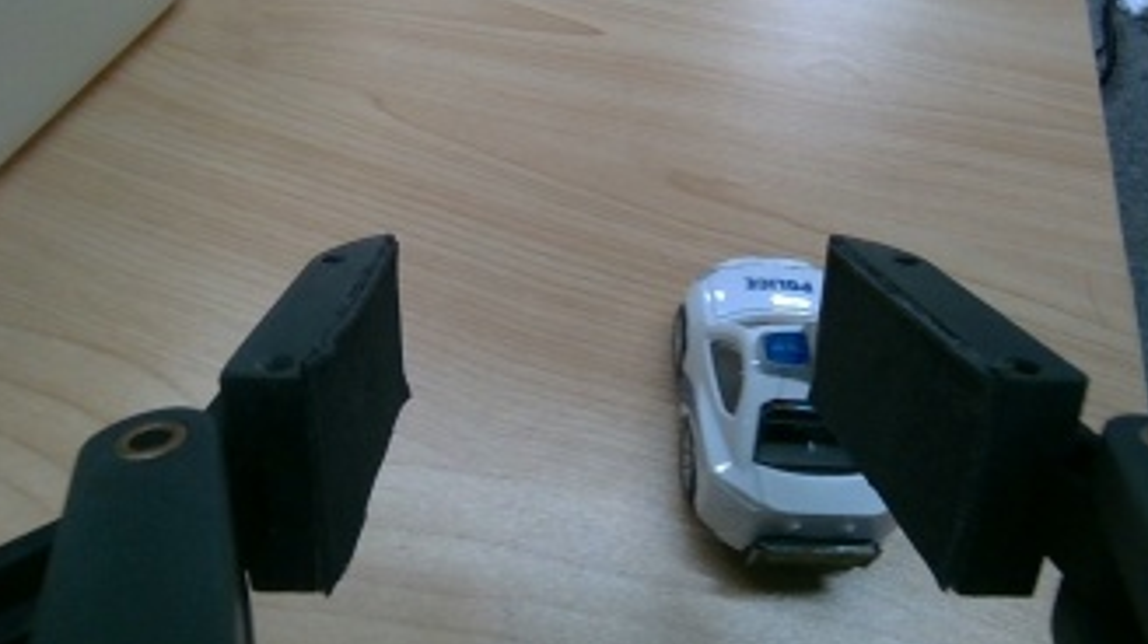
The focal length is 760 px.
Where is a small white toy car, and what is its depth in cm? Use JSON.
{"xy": [778, 495], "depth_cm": 13.0}
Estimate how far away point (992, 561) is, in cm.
7.2
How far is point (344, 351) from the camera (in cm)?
7.7
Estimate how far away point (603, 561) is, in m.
0.150
